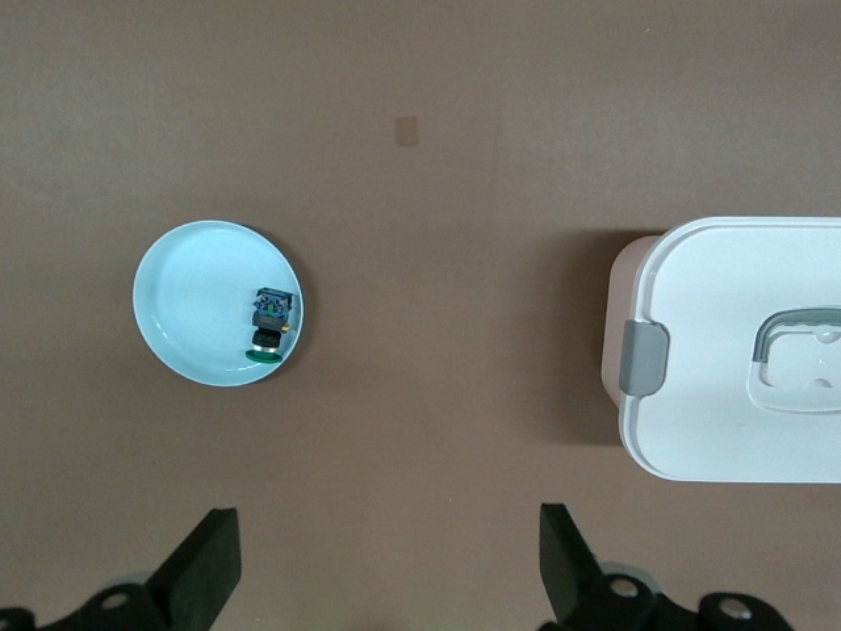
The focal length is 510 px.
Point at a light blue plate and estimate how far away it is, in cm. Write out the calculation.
Pixel: (200, 276)
Opposite edges: (134, 303), (302, 303)
Size in the image = 302 - 134 = 168 px
Physical size ≈ 18.4 cm
Distance = focal length × physical size / size in the image = 510 × 18.4 / 168 = 55.9 cm
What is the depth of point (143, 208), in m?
0.55
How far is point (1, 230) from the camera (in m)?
0.55
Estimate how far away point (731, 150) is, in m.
0.54
